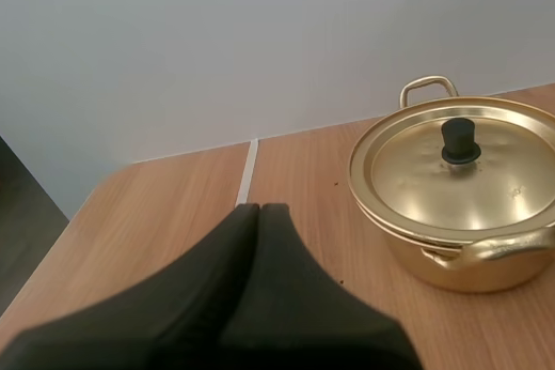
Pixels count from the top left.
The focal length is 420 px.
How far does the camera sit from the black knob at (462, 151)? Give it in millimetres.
296 millimetres or so.

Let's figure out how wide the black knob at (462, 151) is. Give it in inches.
0.8 inches or so.

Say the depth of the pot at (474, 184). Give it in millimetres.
The pot at (474, 184) sits about 278 millimetres away.

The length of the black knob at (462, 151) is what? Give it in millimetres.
About 33 millimetres, I think.

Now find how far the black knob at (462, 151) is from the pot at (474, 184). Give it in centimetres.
About 2.7 centimetres.

